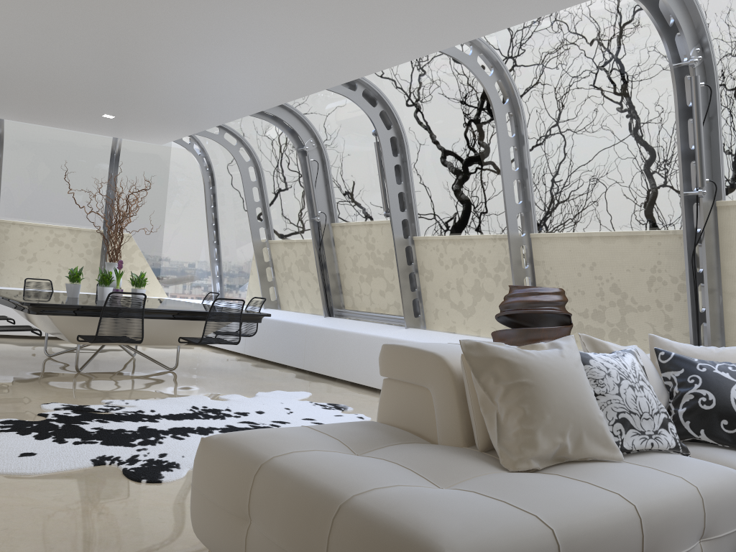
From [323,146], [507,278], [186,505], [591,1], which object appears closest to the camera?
[186,505]

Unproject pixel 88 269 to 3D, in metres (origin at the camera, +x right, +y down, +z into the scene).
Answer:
(-4.40, -0.11, 10.05)

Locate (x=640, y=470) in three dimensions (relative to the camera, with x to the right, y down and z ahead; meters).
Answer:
(1.04, 0.74, 2.44)

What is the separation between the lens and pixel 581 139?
5.28 m

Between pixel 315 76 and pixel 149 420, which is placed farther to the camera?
pixel 315 76

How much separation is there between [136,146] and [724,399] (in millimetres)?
8911

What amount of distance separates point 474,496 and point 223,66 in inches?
178

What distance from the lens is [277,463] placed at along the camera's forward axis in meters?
2.19

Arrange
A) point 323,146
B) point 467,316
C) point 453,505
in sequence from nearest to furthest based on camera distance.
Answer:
point 453,505 → point 467,316 → point 323,146

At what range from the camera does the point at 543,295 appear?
4.70 meters

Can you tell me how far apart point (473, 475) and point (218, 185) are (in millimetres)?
8836

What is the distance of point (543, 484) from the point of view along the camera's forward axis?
2.13m

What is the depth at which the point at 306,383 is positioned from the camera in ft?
23.7

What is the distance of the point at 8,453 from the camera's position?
360 centimetres

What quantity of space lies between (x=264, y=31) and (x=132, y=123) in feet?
12.4

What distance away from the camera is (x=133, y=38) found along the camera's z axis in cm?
495

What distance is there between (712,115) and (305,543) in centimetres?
410

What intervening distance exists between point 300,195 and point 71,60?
3.54 metres

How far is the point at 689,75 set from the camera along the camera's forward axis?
175 inches

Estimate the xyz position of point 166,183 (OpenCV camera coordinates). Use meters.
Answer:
(-3.23, -1.48, 10.20)

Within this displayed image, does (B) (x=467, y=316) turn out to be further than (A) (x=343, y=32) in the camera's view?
Yes

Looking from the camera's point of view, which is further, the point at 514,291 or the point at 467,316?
the point at 467,316

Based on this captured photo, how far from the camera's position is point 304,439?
8.09ft
